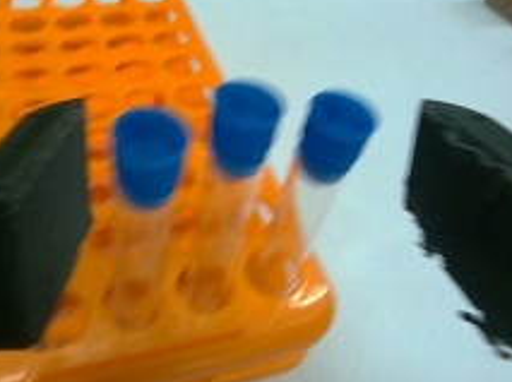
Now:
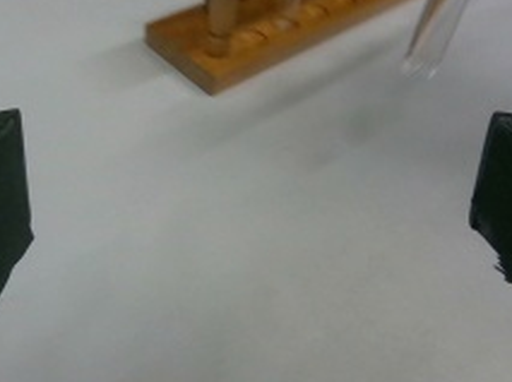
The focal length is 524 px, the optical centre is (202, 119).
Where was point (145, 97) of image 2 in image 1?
[495, 36]
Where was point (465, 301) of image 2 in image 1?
out of view
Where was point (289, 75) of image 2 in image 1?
out of view
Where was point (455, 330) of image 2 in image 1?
out of view
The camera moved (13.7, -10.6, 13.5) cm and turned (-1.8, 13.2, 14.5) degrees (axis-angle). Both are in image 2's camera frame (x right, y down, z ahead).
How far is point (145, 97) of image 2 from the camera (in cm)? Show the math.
In image 1: (495, 36)
Lens distortion: small
With the camera's turn undone = (495, 36) rotated by (1.8, -13.2, -14.5) degrees = (326, -24)
Disparity in x = 326 - 145 = 181 px
Pixels from centre = 326 - 202 = 124 px
Depth = (focal length * move right - pixels from centre * move ahead) / disparity = (524 * 13.7 - 124 * 13.5) / 181 = (7178.8 - 1674) / 181 = 5504.8 / 181 = 30.4 cm
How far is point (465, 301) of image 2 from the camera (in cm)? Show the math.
In image 1: out of view, so can't triangulate
Depth by eye ≈ 21.5 cm
